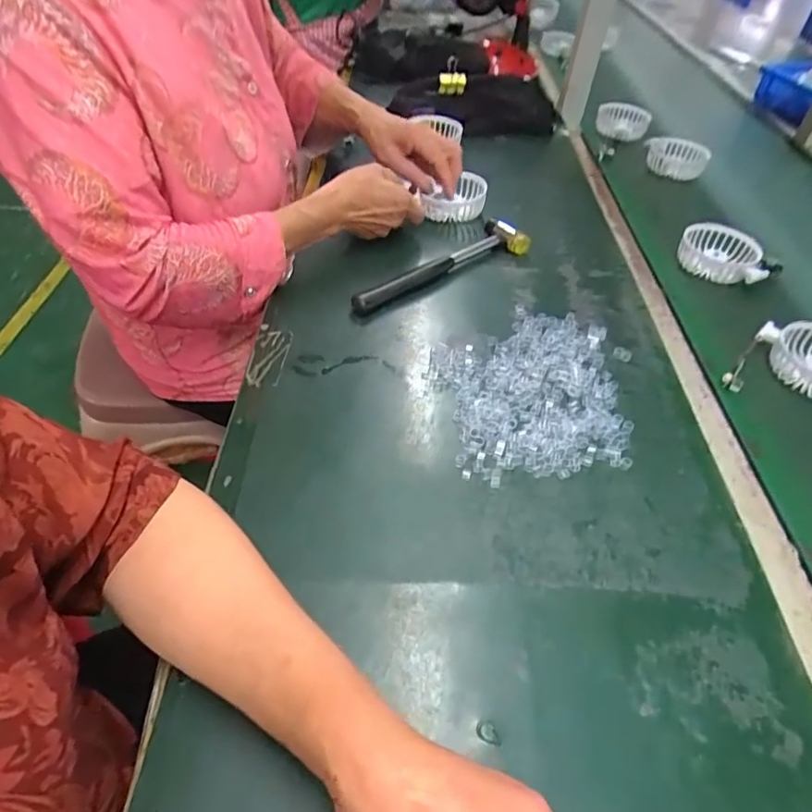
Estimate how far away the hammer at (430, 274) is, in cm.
60.8
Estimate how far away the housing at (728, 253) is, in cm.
65.4
